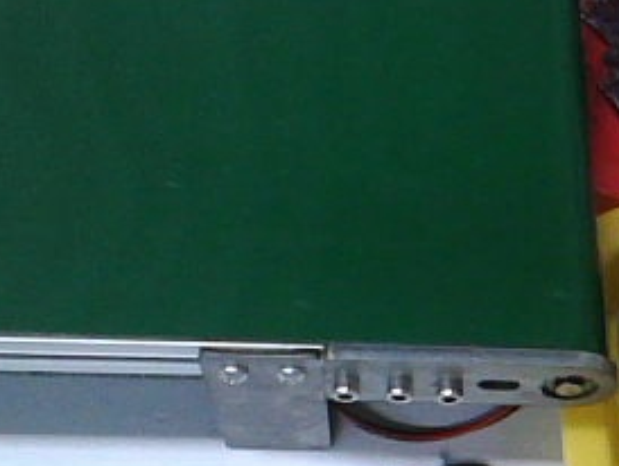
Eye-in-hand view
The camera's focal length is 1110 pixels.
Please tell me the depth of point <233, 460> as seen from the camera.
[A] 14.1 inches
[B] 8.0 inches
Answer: A
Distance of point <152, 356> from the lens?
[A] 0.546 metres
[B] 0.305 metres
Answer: B
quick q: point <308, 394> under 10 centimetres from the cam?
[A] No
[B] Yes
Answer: A
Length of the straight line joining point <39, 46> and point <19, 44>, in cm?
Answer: 0.6 centimetres.
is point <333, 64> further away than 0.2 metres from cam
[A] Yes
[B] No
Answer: A
